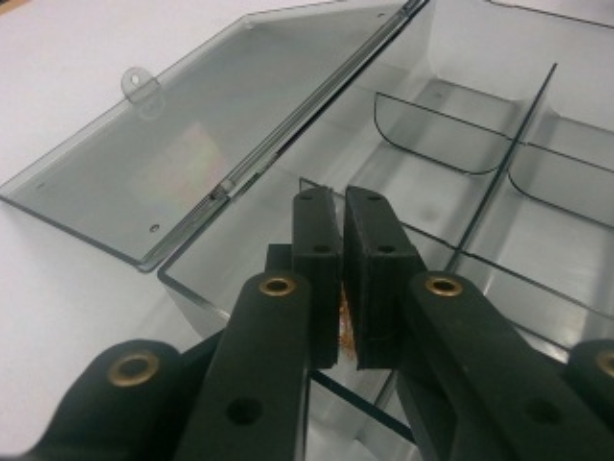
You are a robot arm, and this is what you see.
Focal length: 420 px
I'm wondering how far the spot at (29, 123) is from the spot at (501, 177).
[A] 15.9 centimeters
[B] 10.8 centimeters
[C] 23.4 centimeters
[C] 23.4 centimeters
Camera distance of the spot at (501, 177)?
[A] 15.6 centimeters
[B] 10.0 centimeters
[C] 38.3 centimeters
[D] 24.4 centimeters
[A] 15.6 centimeters
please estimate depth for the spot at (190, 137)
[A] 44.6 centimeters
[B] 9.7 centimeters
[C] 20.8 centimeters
[C] 20.8 centimeters
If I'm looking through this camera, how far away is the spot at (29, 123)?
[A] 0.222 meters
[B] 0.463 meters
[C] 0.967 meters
[A] 0.222 meters
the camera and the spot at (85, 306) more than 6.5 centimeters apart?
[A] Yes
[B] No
[A] Yes
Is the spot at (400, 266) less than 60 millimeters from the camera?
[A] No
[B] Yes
[A] No
